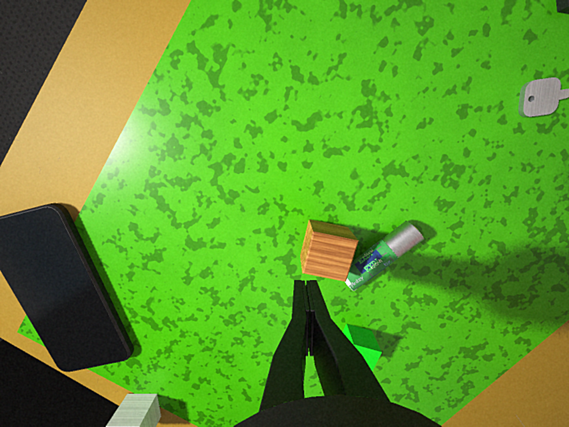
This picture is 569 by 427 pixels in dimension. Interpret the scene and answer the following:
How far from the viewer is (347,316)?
0.689 ft

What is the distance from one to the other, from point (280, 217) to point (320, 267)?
50 mm

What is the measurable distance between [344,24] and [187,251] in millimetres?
197

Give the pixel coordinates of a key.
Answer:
[540, 96]

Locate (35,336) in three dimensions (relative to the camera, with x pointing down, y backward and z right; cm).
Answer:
(11.2, -21.8, -22.7)

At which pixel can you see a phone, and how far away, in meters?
(61,289), 0.197 meters

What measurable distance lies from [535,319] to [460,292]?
0.243 feet

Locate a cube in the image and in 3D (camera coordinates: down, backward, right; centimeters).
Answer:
(363, 343), at (10.5, -19.3, 6.4)

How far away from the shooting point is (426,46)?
6.23 inches

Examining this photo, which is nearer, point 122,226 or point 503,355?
point 122,226

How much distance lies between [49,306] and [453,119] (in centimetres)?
34.8

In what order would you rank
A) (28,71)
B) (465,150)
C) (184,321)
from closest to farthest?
(465,150), (184,321), (28,71)

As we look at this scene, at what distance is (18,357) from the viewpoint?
403 mm

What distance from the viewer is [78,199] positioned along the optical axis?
187mm

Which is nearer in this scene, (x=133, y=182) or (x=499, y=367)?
(x=133, y=182)

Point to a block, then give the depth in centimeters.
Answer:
(328, 251), 16.1 centimeters

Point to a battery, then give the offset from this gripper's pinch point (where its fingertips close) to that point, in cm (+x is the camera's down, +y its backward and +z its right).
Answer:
[382,254], offset (-1.6, -5.0, 6.1)

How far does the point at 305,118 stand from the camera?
170mm

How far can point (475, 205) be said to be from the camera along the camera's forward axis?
18.4 cm

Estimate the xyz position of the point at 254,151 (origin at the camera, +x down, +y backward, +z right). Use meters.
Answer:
(-0.045, -0.176, -0.022)

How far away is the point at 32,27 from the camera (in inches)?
35.14

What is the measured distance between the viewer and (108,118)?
6.77 inches
